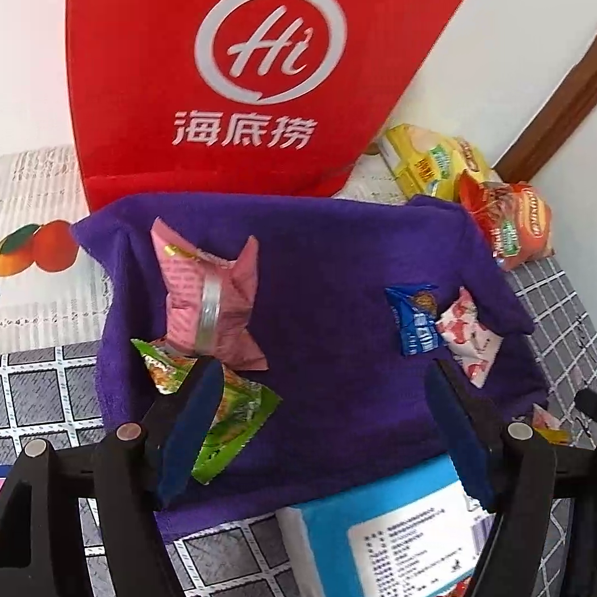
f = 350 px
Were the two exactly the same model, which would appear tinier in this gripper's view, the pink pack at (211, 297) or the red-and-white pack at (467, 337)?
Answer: The red-and-white pack.
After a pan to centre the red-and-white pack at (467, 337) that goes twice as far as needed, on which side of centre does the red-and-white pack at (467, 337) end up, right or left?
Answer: Left.
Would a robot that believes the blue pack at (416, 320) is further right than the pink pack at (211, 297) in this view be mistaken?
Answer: No.
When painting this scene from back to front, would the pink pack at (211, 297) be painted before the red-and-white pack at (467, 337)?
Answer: No.
